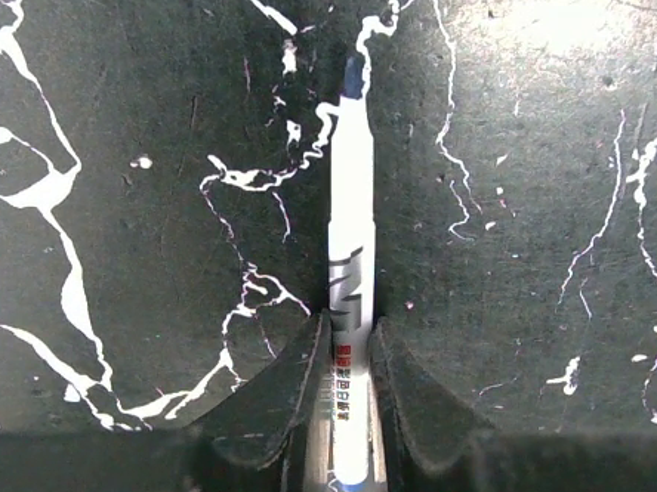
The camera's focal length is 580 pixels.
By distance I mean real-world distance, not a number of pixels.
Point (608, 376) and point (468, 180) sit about 8 cm from each other.
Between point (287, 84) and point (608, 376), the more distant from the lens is point (608, 376).
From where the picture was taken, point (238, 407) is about 8 cm away.
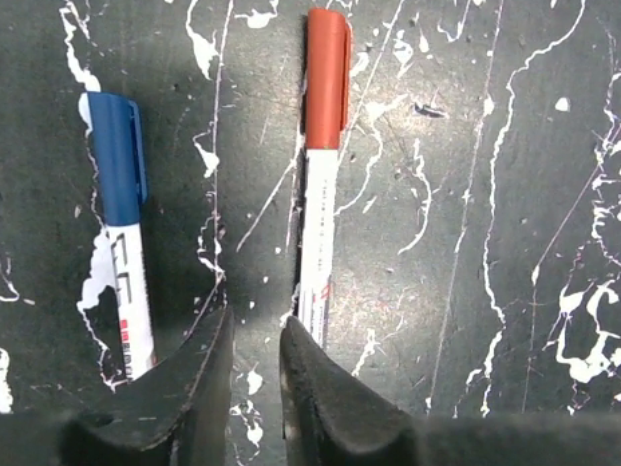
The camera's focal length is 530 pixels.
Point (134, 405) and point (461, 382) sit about 16 cm from each other.
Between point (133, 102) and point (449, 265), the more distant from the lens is point (449, 265).
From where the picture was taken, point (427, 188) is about 19 cm away.
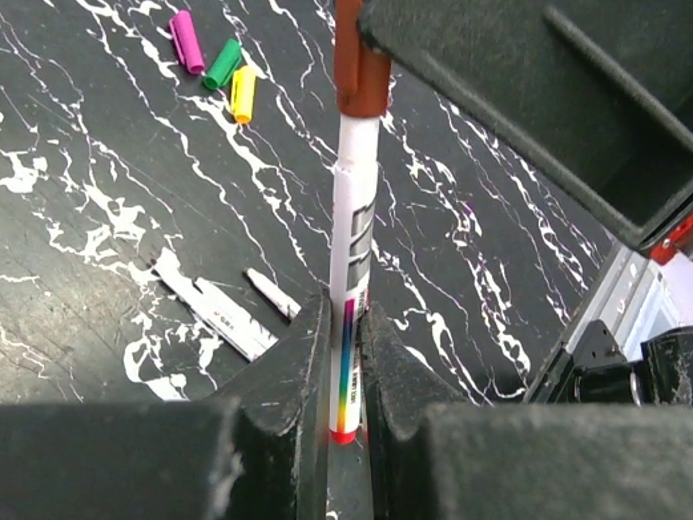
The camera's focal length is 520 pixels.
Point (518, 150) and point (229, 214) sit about 24 cm from each other.
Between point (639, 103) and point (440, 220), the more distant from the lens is point (440, 220).
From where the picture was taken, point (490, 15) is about 9 cm away.
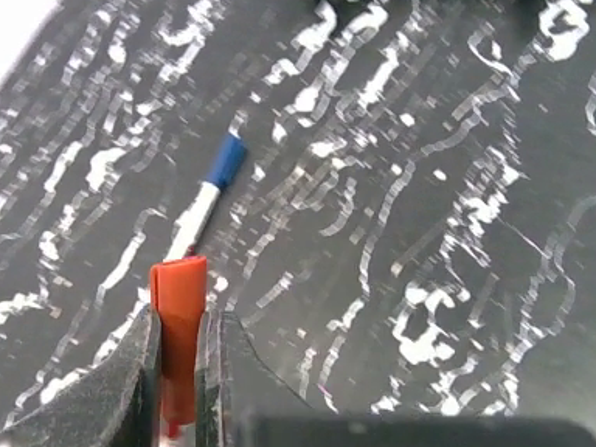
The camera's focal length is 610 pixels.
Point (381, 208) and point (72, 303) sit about 24 cm from each other.
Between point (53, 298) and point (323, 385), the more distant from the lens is point (53, 298).
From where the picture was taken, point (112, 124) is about 53 cm away.
